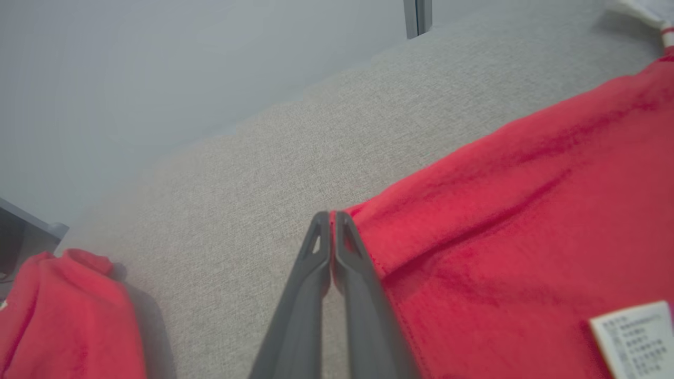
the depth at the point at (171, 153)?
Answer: approx. 33.4 cm
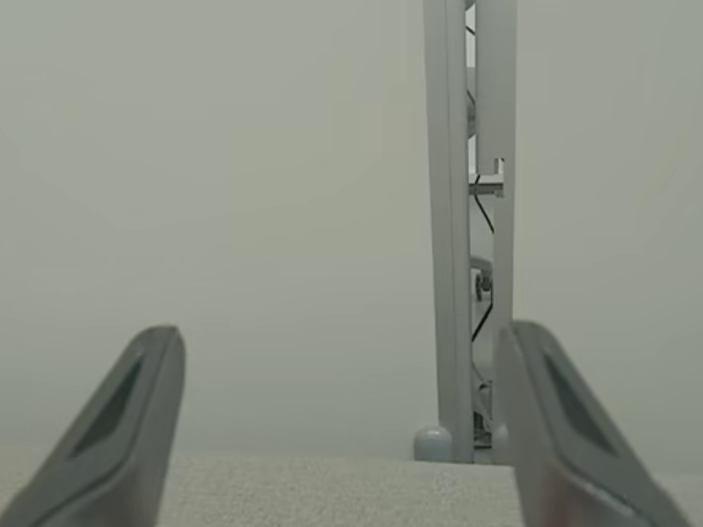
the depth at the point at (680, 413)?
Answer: approx. 71.8 cm
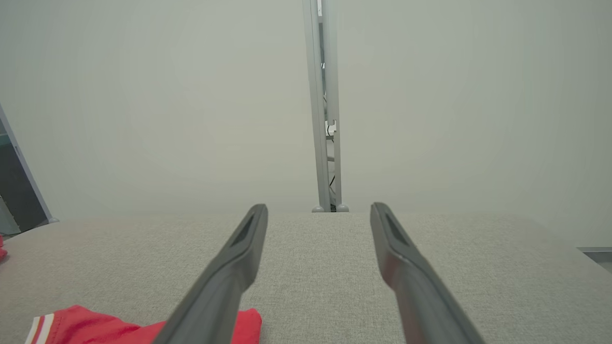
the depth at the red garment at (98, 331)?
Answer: approx. 22.3 cm
